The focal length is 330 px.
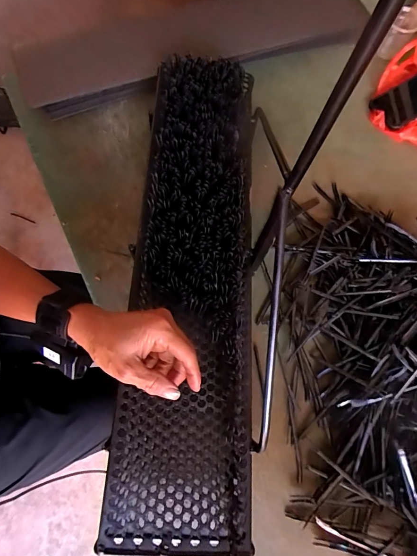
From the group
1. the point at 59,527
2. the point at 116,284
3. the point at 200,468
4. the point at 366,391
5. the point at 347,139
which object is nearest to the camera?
the point at 200,468

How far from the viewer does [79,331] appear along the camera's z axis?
0.32 m

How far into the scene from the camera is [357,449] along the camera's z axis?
40.1 cm

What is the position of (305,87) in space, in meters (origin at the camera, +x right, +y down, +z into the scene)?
(0.182, -0.358, 0.606)

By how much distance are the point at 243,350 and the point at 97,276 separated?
0.23 meters

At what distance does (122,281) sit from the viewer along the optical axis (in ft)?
1.53

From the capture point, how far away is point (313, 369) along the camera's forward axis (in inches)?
17.75

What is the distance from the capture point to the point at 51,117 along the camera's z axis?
524 mm

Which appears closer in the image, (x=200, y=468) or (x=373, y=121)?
(x=200, y=468)

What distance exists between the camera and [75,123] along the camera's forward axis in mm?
530

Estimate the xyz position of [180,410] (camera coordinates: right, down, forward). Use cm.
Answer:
(-3.0, 13.9, 34.8)

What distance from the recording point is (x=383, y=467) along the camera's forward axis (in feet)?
1.30

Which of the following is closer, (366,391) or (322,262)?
(366,391)

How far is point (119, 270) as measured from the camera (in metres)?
0.47

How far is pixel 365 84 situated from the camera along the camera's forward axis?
609mm

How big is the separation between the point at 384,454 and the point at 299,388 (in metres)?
0.12

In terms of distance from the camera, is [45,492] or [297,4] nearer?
[297,4]

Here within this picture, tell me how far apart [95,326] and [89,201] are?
0.26m

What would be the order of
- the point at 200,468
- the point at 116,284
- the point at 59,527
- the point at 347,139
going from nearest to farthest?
1. the point at 200,468
2. the point at 116,284
3. the point at 347,139
4. the point at 59,527

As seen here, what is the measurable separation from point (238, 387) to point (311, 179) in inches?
14.29

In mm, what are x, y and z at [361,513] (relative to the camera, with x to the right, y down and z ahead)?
(179, 276, 394)

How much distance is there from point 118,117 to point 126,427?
1.561 feet

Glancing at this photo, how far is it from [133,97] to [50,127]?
146mm
